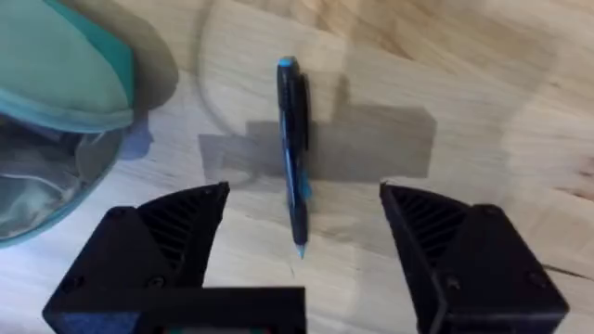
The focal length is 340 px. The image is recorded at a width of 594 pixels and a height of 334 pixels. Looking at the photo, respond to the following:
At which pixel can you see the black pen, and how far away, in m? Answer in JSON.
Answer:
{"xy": [294, 147], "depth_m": 0.206}

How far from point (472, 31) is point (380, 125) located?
6.7 centimetres

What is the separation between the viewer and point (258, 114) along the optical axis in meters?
0.207

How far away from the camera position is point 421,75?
0.609 ft

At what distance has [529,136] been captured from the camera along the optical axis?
0.644 feet

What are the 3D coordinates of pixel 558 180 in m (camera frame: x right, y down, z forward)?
(0.158, 0.011, 0.208)

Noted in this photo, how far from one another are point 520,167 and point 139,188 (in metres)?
0.254

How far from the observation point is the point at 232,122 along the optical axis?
21.1cm

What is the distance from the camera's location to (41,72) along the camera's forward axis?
137mm

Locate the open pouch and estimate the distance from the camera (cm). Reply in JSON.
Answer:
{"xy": [58, 110], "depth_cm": 13.4}

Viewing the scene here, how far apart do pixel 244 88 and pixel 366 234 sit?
5.22 inches

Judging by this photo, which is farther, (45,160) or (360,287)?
(360,287)

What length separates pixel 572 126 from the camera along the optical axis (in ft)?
0.626

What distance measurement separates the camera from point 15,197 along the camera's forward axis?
17.1 cm

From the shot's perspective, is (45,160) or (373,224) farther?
(373,224)

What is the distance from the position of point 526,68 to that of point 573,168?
74 millimetres

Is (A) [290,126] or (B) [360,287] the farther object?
(B) [360,287]

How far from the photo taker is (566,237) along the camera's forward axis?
0.228m

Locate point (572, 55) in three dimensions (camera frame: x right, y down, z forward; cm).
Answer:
(13.8, -5.4, 17.3)
